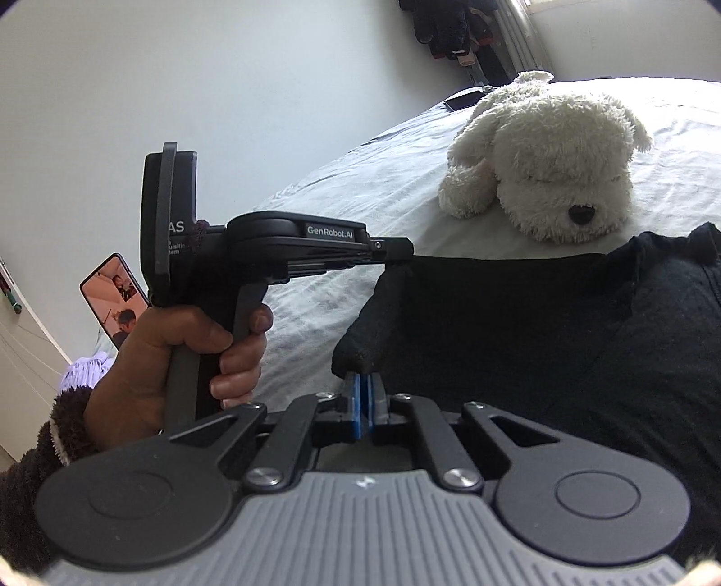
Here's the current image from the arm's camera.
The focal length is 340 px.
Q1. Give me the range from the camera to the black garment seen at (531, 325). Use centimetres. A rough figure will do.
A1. roughly 16 cm

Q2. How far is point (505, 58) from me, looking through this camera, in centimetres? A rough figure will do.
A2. roughly 168 cm

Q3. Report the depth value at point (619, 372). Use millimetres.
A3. roughly 110 mm

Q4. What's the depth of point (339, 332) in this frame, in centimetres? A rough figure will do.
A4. roughly 26 cm

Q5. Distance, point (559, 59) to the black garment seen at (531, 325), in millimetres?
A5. roughly 2365 mm

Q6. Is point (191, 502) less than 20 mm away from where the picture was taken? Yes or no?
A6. no

